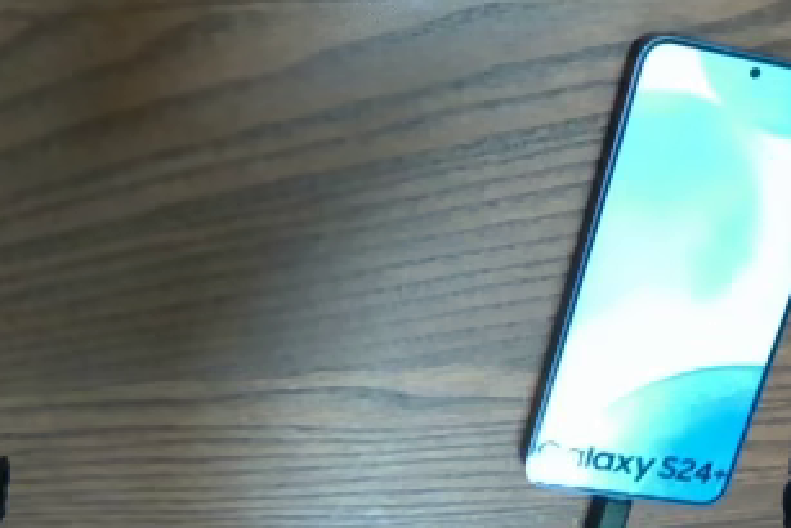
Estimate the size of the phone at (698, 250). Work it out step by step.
Actual span ≈ 15.8 cm
Edges: (630, 496), (753, 54)
Span in the image = √((753 − 630)² + (496 − 54)²) = 459 px
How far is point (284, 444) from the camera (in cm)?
28.6
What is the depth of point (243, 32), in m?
0.249
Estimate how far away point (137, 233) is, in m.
0.262
